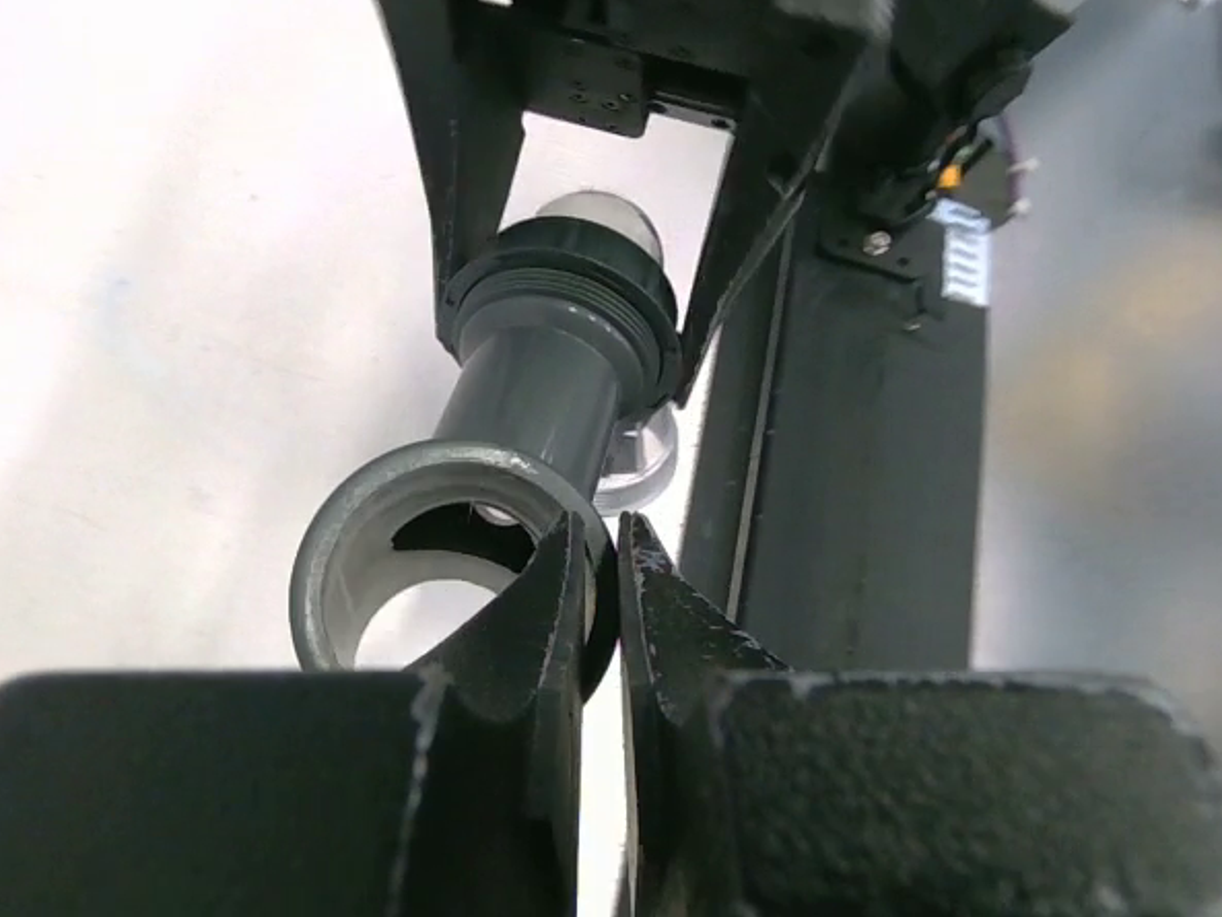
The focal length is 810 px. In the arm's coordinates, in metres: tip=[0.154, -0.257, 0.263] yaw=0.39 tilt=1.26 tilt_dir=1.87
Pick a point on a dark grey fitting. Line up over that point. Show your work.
Dark grey fitting: pixel (429, 512)
Where the gripper would land: (474, 656)
Offset right in the image ≈ -0.031 m
Offset up in the image ≈ 0.008 m
Image right, in the arm's axes = (cos(yaw), sin(yaw)) = (cos(0.39), sin(0.39)) = (0.925, 0.380)
Image up, in the arm's axes = (-sin(yaw), cos(yaw)) = (-0.380, 0.925)
Move = offset right * image right + offset up * image up = -0.031 * (0.925, 0.380) + 0.008 * (-0.380, 0.925) = (-0.032, -0.004) m
Goal = tip + move = (0.154, -0.257) + (-0.032, -0.004) = (0.122, -0.261) m
Distance to move = sqrt((-0.032)^2 + (-0.004)^2) = 0.032 m
Lined up already (within 0.02 m)? 0.032 >= 0.02, so no
